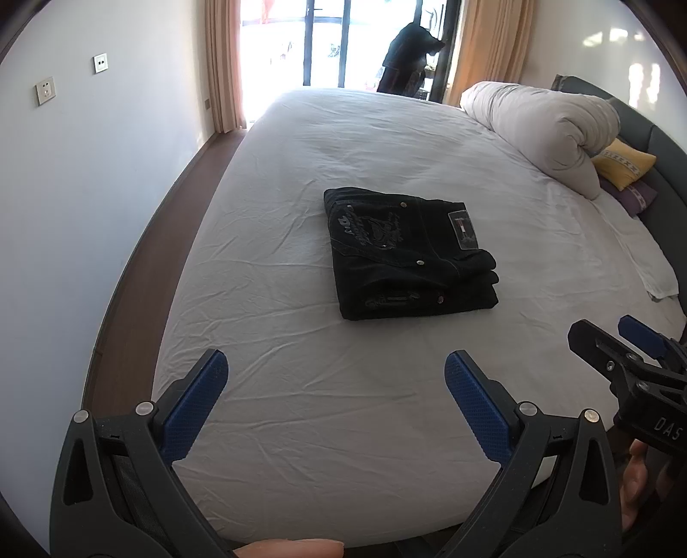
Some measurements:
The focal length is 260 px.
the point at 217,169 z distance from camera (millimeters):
1850
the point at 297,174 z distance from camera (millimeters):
490
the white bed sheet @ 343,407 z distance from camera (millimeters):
237
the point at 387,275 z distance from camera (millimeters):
304
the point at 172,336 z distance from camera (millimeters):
261
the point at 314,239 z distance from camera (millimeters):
374
